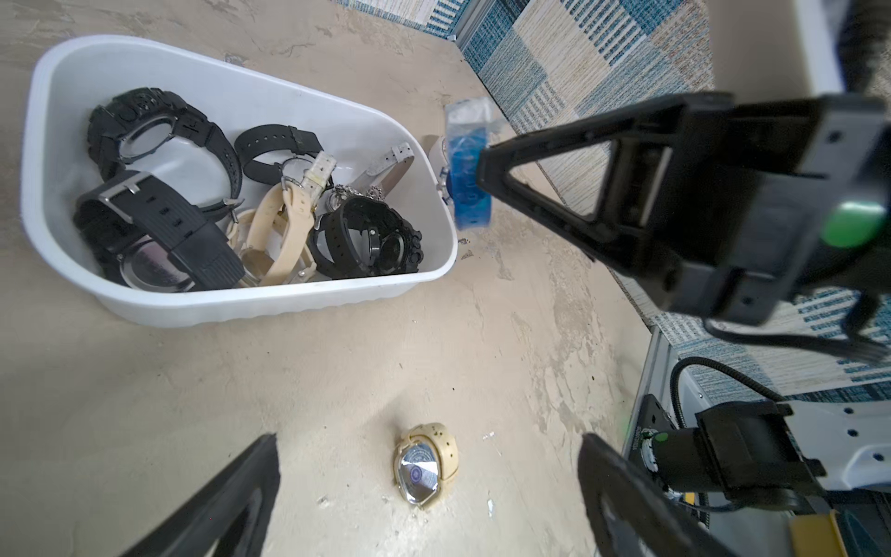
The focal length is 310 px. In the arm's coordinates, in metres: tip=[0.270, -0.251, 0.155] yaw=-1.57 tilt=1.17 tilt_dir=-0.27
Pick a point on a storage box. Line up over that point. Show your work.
Storage box: at (91, 68)
Where the gripper would land: (308, 478)
Offset right in the image ≈ -0.169 m
Offset up in the image ≈ 0.164 m
Image right, in the arm's axes = (cos(yaw), sin(yaw)) = (cos(-1.57), sin(-1.57)) = (0.001, -1.000)
Image up, in the arm's axes = (-sin(yaw), cos(yaw)) = (1.000, 0.001)
Move = offset right * image right + offset up * image up = -0.169 * (0.001, -1.000) + 0.164 * (1.000, 0.001) = (0.164, 0.169) m
New position = tip + move = (0.270, -0.251) + (0.164, 0.169) = (0.434, -0.082) m
Length of the move = sqrt(0.164^2 + 0.169^2) = 0.235 m
Already lined up (within 0.02 m)? 0.235 >= 0.02, so no
